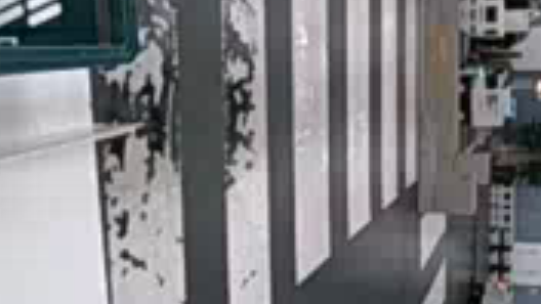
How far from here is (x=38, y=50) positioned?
1.044ft

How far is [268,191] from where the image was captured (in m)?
2.952

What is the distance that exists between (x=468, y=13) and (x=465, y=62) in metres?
0.713

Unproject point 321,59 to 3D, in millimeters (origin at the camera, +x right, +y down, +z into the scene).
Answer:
(281, -495, 3560)

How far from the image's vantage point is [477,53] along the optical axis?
377.97 inches

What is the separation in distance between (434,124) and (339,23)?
10.234ft

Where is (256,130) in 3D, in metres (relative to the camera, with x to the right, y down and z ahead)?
(-0.047, -0.091, 2.818)

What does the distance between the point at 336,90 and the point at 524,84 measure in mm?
10186

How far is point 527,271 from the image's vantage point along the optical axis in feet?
43.612

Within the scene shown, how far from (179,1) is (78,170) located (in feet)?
5.585

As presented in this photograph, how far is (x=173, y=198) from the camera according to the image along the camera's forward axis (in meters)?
2.212

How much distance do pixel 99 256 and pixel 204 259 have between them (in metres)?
1.812

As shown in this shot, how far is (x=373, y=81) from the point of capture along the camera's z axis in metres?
4.687

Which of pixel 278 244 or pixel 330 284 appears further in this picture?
pixel 330 284

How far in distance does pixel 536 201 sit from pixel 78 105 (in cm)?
1376.9

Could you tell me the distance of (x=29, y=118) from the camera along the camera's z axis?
21.42 inches

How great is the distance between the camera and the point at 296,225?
329.2 cm

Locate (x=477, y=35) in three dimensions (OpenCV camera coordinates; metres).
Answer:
(2.834, -1.598, 8.789)

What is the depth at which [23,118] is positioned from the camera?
53.8 centimetres
